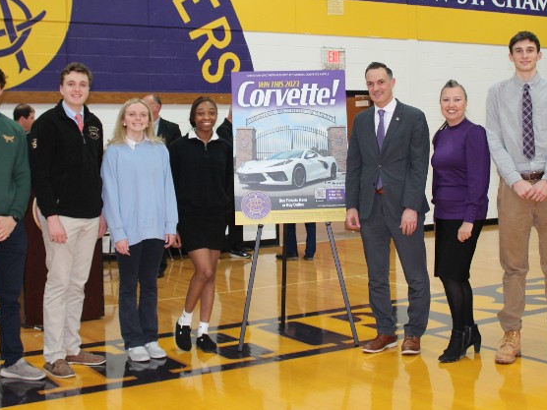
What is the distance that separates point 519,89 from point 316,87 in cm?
132

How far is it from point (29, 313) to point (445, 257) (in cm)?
291

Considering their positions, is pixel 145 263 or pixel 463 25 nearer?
pixel 145 263

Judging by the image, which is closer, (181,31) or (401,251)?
(401,251)

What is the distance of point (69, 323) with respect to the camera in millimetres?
4580

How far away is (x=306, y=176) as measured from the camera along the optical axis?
5060mm

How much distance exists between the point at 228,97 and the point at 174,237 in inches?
209

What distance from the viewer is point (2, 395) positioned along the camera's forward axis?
4072 millimetres

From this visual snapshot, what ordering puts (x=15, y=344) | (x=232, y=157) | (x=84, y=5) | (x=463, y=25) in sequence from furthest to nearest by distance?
1. (x=463, y=25)
2. (x=84, y=5)
3. (x=232, y=157)
4. (x=15, y=344)

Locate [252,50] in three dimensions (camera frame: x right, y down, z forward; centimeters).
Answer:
(-26, -187, 1005)

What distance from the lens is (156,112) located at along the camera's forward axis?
7.49 meters

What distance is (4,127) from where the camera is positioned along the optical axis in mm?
4181

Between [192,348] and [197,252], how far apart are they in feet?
1.94

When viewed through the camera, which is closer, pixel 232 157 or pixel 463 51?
pixel 232 157

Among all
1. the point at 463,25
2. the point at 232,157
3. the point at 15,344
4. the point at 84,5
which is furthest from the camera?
the point at 463,25

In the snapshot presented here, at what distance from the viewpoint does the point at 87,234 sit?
4.41 m

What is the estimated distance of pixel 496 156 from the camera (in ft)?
14.1

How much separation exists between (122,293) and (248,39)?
593cm

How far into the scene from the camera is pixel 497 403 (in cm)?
370

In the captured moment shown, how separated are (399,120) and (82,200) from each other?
1777 mm

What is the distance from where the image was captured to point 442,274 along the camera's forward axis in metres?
4.51

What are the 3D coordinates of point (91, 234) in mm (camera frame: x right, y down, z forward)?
(-965, 157, 4440)

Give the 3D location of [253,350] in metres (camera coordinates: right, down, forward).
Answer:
(-0.12, 0.85, 4.87)
